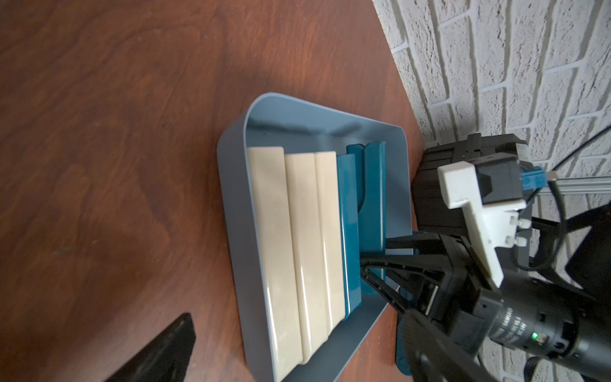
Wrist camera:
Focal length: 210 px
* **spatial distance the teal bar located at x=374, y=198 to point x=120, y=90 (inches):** 8.4
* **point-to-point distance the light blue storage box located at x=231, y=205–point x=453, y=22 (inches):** 18.7
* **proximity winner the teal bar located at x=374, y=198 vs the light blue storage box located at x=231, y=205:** light blue storage box
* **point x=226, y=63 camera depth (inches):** 5.6
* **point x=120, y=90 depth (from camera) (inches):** 4.0
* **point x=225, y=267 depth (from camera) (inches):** 5.4
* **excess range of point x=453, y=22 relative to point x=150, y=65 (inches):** 10.0
